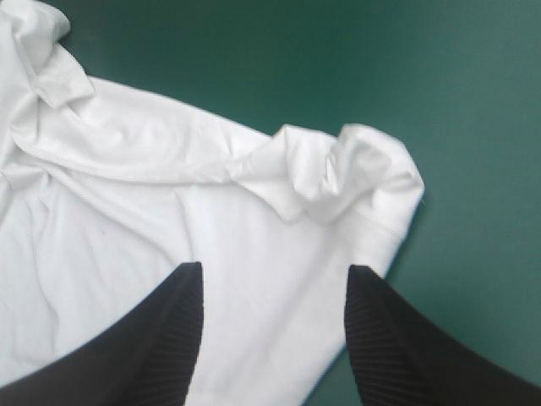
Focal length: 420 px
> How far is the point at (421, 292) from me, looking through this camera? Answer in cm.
29.1 centimeters
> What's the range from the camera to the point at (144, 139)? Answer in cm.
42.0 centimeters
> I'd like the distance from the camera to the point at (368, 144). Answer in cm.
33.1 centimeters
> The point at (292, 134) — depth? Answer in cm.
35.8 centimeters
